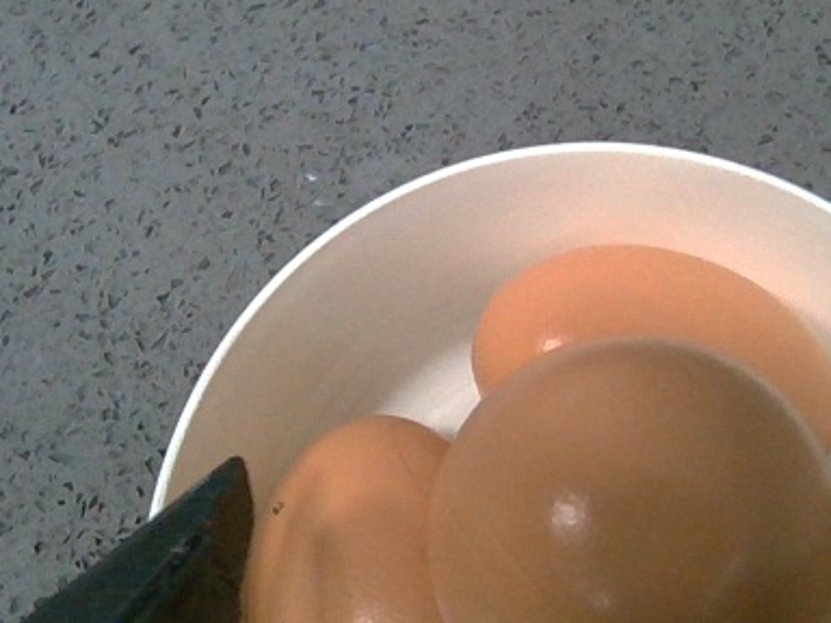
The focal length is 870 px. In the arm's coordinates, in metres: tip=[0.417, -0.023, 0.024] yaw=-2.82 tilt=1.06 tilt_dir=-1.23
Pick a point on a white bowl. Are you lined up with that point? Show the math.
White bowl: at (362, 327)
Spot straight below the gripper: (573, 483)
Offset right in the image ~ -0.032 m
Offset up in the image ~ 0.032 m
Image right, in the arm's axes = (cos(yaw), sin(yaw)) = (cos(-2.82), sin(-2.82)) = (-0.949, -0.316)
Image up, in the arm's axes = (-sin(yaw), cos(yaw)) = (0.316, -0.949)
Move = offset right * image right + offset up * image up = -0.032 * (-0.949, -0.316) + 0.032 * (0.316, -0.949) = (0.040, -0.020) m
New position = tip + move = (0.417, -0.023) + (0.040, -0.020) = (0.457, -0.043) m
Length of the move = sqrt(0.040**2 + (-0.020)**2) = 0.045 m
Lined up (within 0.02 m)? 0.045 >= 0.02, so no
